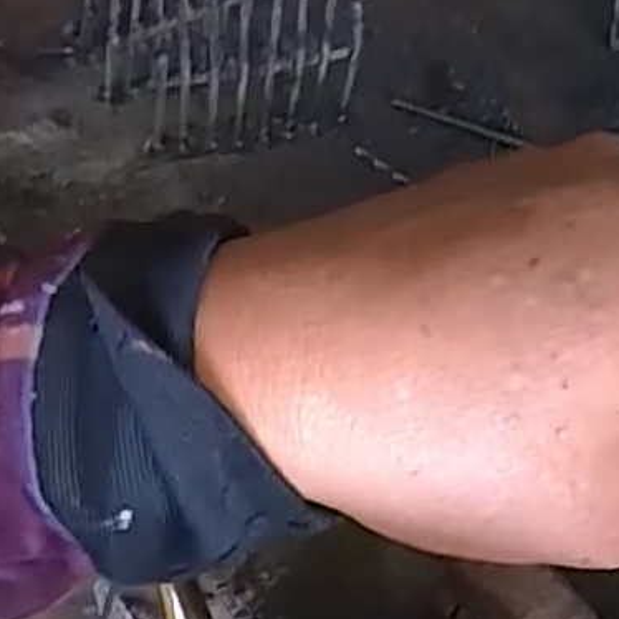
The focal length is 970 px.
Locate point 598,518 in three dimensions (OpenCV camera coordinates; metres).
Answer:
(0.051, 0.037, 0.173)

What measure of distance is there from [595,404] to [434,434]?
28 millimetres

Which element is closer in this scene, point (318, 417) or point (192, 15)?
point (318, 417)

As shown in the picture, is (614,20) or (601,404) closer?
(601,404)

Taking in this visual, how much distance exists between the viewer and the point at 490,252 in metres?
0.172

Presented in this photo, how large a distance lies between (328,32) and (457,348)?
50.7 cm

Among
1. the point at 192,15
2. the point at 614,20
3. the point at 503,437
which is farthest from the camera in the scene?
the point at 614,20

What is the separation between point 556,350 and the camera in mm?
166

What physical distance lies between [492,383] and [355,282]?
0.097 feet

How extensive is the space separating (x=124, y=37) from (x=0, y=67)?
9.5cm

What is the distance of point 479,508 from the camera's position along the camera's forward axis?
6.69 inches

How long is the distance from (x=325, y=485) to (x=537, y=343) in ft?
0.147

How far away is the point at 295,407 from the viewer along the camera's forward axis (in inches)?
6.59

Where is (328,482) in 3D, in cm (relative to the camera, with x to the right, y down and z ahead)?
(0.3, 3.1, 17.3)

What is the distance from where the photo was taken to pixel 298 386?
168mm

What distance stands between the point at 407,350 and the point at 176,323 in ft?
0.135

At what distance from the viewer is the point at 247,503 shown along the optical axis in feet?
0.577

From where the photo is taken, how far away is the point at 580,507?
17.2cm

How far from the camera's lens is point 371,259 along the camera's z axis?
176 millimetres

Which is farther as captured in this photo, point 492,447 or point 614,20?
point 614,20

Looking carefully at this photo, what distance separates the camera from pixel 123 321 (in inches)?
6.55

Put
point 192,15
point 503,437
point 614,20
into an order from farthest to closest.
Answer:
point 614,20, point 192,15, point 503,437

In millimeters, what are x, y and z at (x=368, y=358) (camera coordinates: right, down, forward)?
(10, 8, 168)
